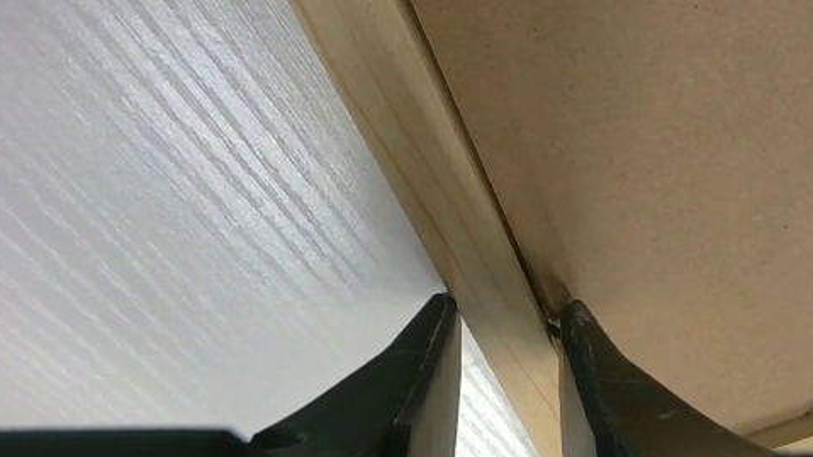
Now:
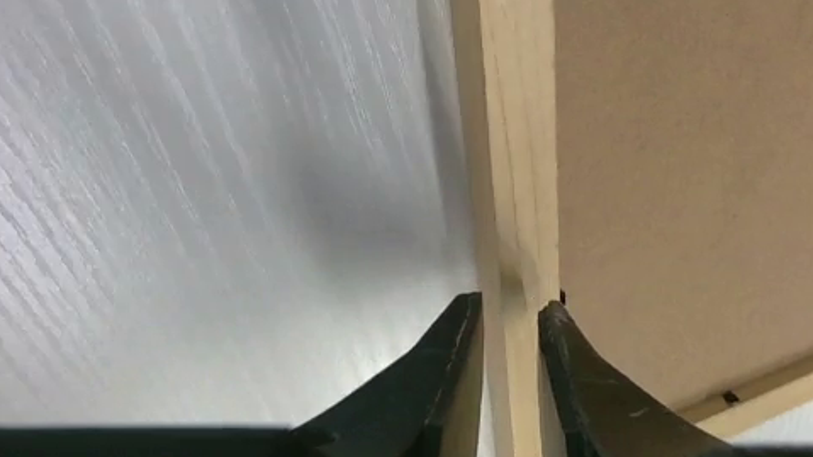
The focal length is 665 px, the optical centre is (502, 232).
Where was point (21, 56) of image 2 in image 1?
out of view
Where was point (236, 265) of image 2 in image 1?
[127, 362]
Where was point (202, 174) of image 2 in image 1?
[64, 298]
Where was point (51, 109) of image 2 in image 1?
out of view
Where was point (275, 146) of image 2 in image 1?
[116, 271]
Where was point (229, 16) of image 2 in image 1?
[24, 177]
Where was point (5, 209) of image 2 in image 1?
out of view
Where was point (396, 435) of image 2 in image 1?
on the gripper
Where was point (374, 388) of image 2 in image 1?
on the gripper
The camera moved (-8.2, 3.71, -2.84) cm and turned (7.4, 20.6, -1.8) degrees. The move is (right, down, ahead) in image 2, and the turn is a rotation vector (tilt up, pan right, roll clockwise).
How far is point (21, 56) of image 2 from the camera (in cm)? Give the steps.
In image 1: out of view, so can't triangulate
Depth ~ 10.5 cm
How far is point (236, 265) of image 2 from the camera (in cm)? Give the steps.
In image 1: (127, 362)
Lens distortion: small
Without the rotation = (127, 362) rotated by (-7.4, -20.6, 1.8) degrees = (-329, 500)
Disparity in x = -329 - 236 = -565 px
Pixels from centre = -329 - 502 = -831 px
Depth = (focal length * move right - pixels from centre * move ahead) / disparity = (665 * (-8.2) - (-831) * (-2.84)) / (-565) = (-5453 - 2360.04) / (-565) = -7813.04 / (-565) = 13.8 cm
